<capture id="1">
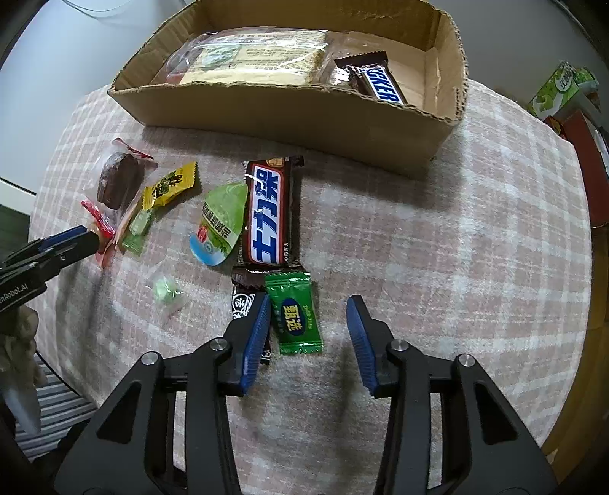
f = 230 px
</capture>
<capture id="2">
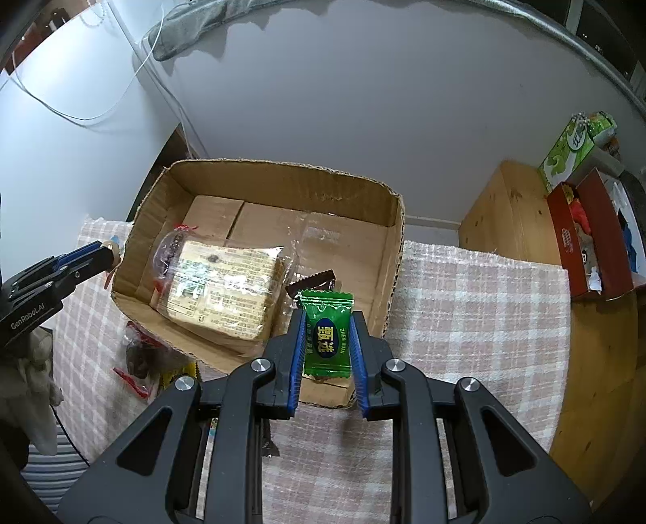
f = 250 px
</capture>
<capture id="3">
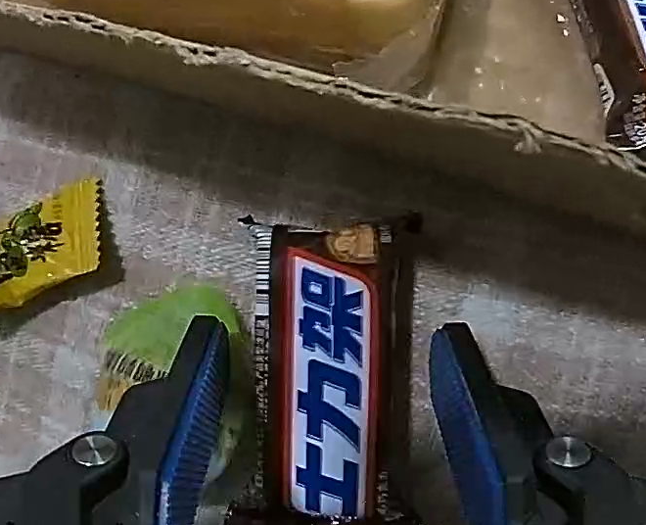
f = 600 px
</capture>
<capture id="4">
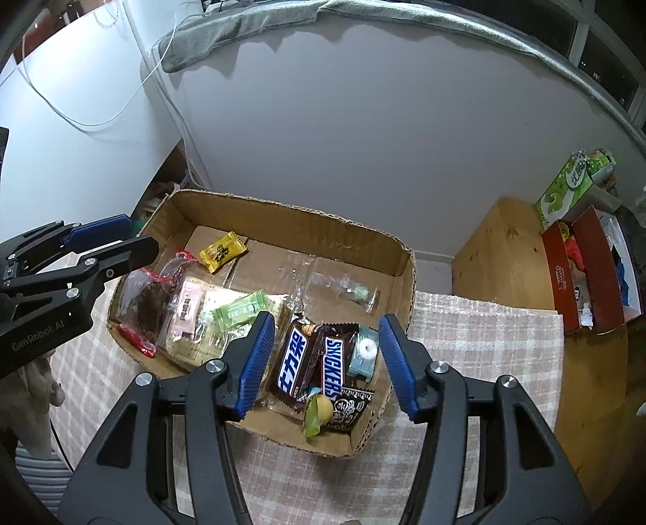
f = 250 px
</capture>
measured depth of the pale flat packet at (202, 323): 19 cm
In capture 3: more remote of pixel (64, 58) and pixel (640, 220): pixel (64, 58)
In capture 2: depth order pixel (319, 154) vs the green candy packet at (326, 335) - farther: pixel (319, 154)
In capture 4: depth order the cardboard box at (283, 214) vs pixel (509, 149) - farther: pixel (509, 149)
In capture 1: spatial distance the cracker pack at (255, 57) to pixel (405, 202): 14 cm
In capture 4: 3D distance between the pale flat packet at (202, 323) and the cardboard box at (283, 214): 12 cm
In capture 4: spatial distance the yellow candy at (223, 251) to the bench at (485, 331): 28 cm
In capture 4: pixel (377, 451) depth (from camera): 17 cm
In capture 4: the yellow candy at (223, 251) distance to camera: 25 cm
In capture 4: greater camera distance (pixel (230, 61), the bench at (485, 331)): pixel (230, 61)
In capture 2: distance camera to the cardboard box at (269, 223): 25 cm
